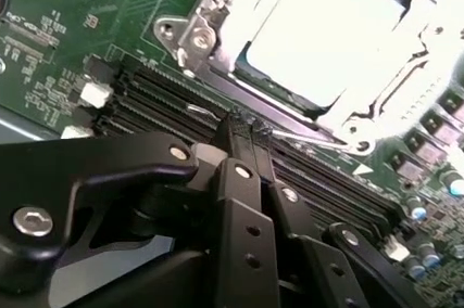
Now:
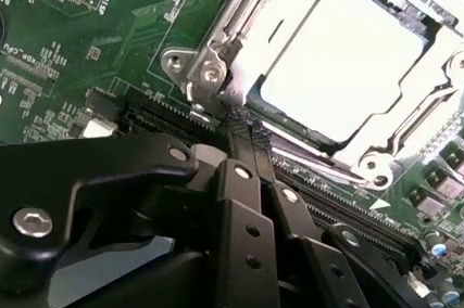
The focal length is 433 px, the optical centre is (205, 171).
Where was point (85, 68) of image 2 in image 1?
[83, 36]
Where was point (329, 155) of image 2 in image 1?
[313, 120]
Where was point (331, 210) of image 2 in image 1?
[316, 174]
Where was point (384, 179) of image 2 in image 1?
[366, 145]
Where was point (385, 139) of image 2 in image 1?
[367, 105]
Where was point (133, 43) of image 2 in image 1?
[128, 12]
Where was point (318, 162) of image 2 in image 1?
[303, 127]
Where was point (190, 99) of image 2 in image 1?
[182, 65]
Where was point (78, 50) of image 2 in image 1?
[77, 18]
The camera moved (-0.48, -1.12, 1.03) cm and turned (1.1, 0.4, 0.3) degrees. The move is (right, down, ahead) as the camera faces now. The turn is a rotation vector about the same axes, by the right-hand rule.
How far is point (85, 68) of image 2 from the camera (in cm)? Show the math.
Same point in image 1: (83, 36)
Lens distortion: small
Without the rotation = (83, 36) rotated by (-1.1, -0.4, -0.3) degrees = (80, 45)
Disparity in y = 45 - 68 = -23 px
Pixels from centre = 45 - 171 = -126 px
Depth = (focal length × move down - pixels from centre × move ahead) / disparity = (433 × (-1.12) - (-126) × 1.03) / (-23) = (-484.96 - (-129.78)) / (-23) = -355.18 / (-23) = 15.4 cm
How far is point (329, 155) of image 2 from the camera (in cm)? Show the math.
Same point in image 1: (313, 120)
Lens distortion: small
Without the rotation = (313, 120) rotated by (-1.1, -0.4, -0.3) degrees = (309, 128)
Disparity in y = 128 - 155 = -27 px
Pixels from centre = 128 - 171 = -43 px
Depth = (focal length × move down - pixels from centre × move ahead) / disparity = (433 × (-1.12) - (-43) × 1.03) / (-27) = (-484.96 - (-44.29)) / (-27) = -440.67 / (-27) = 16.3 cm
